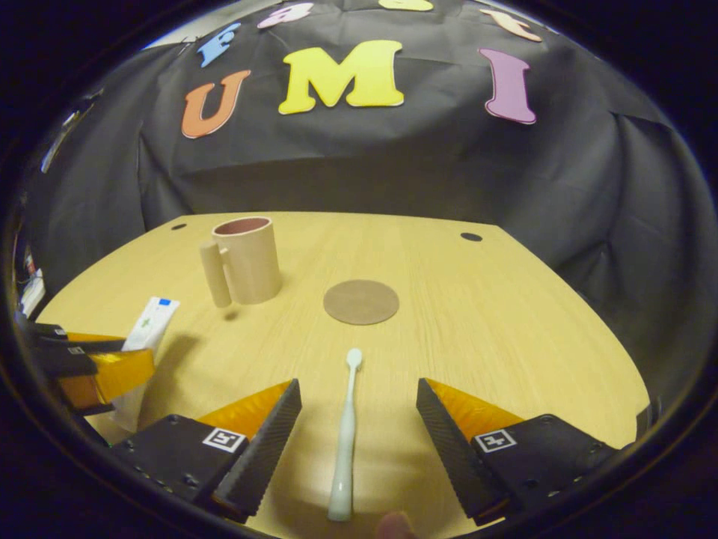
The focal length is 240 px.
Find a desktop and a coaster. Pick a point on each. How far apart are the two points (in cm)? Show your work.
Desktop: at (517, 337), depth ≈ 22.3 cm
Coaster: at (362, 302), depth ≈ 28.5 cm
Gap in the image plane ≈ 18.2 cm
Depth gap = 28.5 - 22.3 = 6.2 cm
Total distance = √(gap in the image plane² + depth gap²) = √(18.2² + 6.2²) = 19.2 cm
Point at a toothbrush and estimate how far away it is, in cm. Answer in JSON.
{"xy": [345, 442], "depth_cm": 12.3}
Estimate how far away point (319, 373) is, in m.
0.187
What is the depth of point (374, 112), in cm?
52.8
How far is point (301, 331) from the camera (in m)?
0.237
